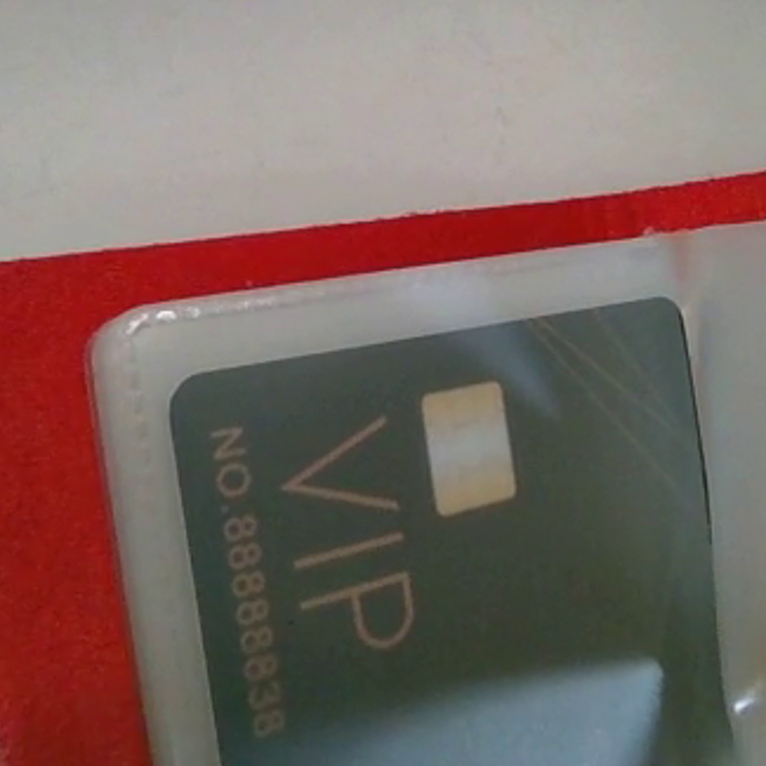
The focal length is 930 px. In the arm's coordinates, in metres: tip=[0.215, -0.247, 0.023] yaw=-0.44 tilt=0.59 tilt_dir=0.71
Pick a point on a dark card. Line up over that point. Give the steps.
Dark card: pixel (463, 583)
Where the gripper would land: (431, 642)
Gap right in the image: about -0.001 m
Gap up in the image: about 0.009 m
Image right, in the arm's axes = (cos(yaw), sin(yaw)) = (cos(-0.44), sin(-0.44)) = (0.905, -0.426)
Image up, in the arm's axes = (-sin(yaw), cos(yaw)) = (0.426, 0.905)
Move = gap right * image right + gap up * image up = -0.001 * (0.905, -0.426) + 0.009 * (0.426, 0.905) = (0.003, 0.009) m
Goal = tip + move = (0.215, -0.247) + (0.003, 0.009) = (0.218, -0.238) m
Distance to move = sqrt(0.003^2 + 0.009^2) = 0.009 m
Lined up to begin with (within 0.02 m)? 0.009 < 0.02, so yes
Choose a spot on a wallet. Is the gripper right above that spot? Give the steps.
Wallet: pixel (15, 512)
Where the gripper would land: (431, 642)
Gap right in the image: about -0.038 m
Gap up in the image: about 0.017 m
Image right, in the arm's axes = (cos(yaw), sin(yaw)) = (cos(-0.44), sin(-0.44)) = (0.905, -0.426)
Image up, in the arm's axes = (-sin(yaw), cos(yaw)) = (0.426, 0.905)
Move = gap right * image right + gap up * image up = -0.038 * (0.905, -0.426) + 0.017 * (0.426, 0.905) = (-0.027, 0.032) m
Goal = tip + move = (0.215, -0.247) + (-0.027, 0.032) = (0.188, -0.215) m
Distance to move = sqrt((-0.027)^2 + 0.032^2) = 0.042 m
Lined up (within 0.02 m)? 0.042 >= 0.02, so no
